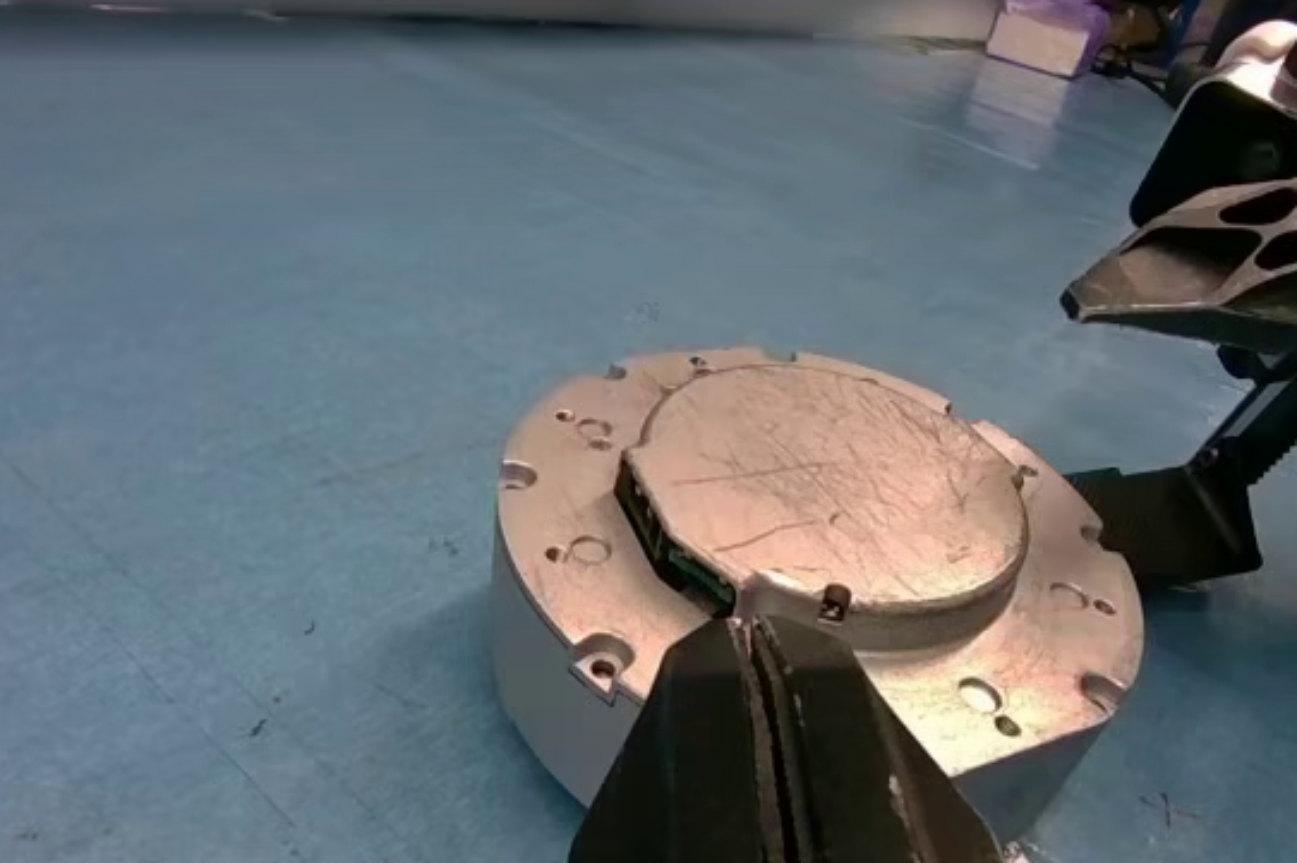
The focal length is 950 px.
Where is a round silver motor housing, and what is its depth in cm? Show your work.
Pixel: (811, 490)
Endpoints: (495, 560), (1140, 616)
Span in the image = sqrt((1140 - 495)^2 + (616 - 560)^2) = 647 px
Real span ≈ 9.0 cm
Depth = focal length * real span / span in the image = 950 * 9.0 / 647 = 13.2 cm
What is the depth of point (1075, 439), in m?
0.264
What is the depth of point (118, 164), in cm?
27.4
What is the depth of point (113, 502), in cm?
15.9
